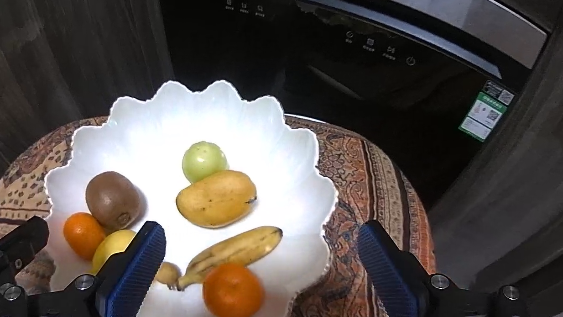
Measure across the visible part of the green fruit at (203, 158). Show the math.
Real span ≈ 4.4 cm
Edge pixels: (182, 168), (222, 151)
Apparent span = √((222 − 182)² + (168 − 151)²) = 43 px
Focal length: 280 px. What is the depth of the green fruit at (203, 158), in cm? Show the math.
Depth = focal length × real span / apparent span = 280 × 4.4 / 43 = 28.7 cm
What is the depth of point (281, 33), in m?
0.38
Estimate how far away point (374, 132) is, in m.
0.41
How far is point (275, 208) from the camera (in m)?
0.27
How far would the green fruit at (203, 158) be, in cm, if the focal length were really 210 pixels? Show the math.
Depth = focal length × real span / apparent span = 210 × 4.4 / 43 = 21.5 cm
